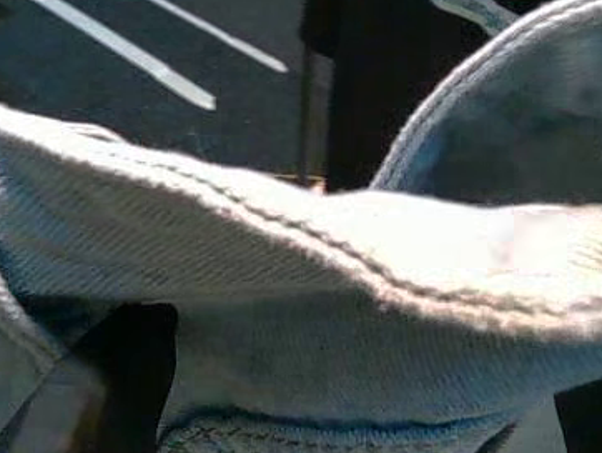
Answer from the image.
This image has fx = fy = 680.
Q: From where the camera stands, is the surface at 100,408 or the surface at 193,97 closer?
A) the surface at 193,97 B) the surface at 100,408
A: B
Q: Which is nearer to the camera, would you say: the surface at 346,405 or the surface at 486,360?
A) the surface at 486,360 B) the surface at 346,405
A: A
Q: Find the distance between the surface at 87,290 and the camera.
A) 9.3cm B) 5.8cm
A: A
Q: Measure the straight-line distance from the surface at 87,290 to the surface at 78,240. (Unit: centimetres)
A: 1.0cm
Q: How much distance separates the camera from the surface at 263,387?
A) 14.4cm B) 9.8cm
A: B
Q: How far from the camera would you say the surface at 78,240 is?
A) 5.2cm B) 14.1cm C) 8.6cm
A: C
